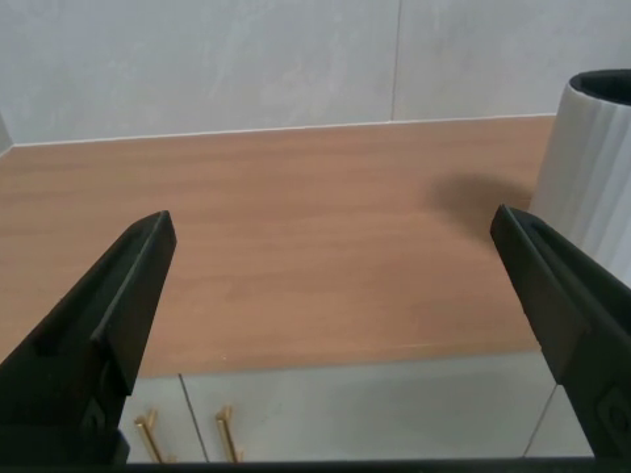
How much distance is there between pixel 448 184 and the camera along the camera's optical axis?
0.649m

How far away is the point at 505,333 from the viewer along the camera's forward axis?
1.319 ft

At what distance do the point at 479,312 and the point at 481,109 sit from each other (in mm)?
599

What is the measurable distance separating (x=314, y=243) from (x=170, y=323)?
19.6 centimetres

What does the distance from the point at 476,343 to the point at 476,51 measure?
641 millimetres

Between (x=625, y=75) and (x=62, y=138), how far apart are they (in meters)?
0.911

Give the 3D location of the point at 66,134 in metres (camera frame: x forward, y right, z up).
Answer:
(0.835, -0.497, 0.203)

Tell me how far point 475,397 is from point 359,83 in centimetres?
61.4

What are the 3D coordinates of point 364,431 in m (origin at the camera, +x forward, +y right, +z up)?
(0.461, 0.053, -0.212)

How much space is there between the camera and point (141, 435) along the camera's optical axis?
0.419 metres

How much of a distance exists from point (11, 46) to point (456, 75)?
82.3 cm

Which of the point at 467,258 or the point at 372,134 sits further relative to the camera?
the point at 372,134

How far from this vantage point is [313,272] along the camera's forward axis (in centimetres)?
48.3

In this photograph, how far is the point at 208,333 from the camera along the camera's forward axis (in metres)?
0.411

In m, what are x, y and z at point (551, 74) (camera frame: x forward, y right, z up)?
(0.861, 0.469, 0.323)

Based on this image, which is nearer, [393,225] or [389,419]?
[389,419]

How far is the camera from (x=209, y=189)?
2.146 ft

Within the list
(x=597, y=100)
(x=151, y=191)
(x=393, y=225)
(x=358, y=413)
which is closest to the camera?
(x=597, y=100)

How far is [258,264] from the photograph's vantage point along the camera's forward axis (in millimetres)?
497

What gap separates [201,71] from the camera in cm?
79.4

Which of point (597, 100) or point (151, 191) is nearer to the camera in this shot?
point (597, 100)

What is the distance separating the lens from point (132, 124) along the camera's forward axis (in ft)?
2.747

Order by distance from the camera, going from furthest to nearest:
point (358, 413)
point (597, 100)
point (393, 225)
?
point (393, 225) → point (358, 413) → point (597, 100)
